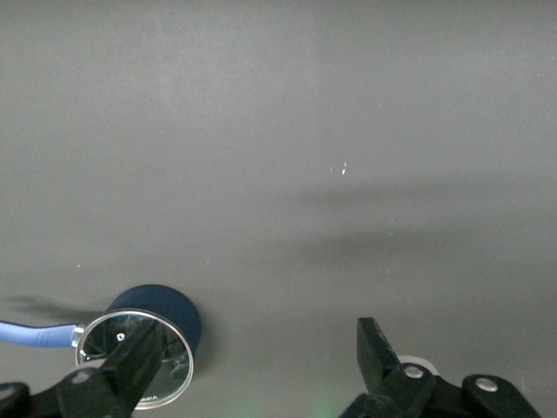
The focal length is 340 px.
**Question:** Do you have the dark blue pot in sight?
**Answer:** Yes

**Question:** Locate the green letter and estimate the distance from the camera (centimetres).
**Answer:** I don't see the green letter anywhere in the frame.

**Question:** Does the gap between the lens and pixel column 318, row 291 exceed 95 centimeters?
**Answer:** No

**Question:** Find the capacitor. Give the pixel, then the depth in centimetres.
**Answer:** I'd need a view that shows the capacitor, and this one doesn't.

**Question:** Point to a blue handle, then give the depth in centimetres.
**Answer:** column 36, row 333, 47.9 centimeters

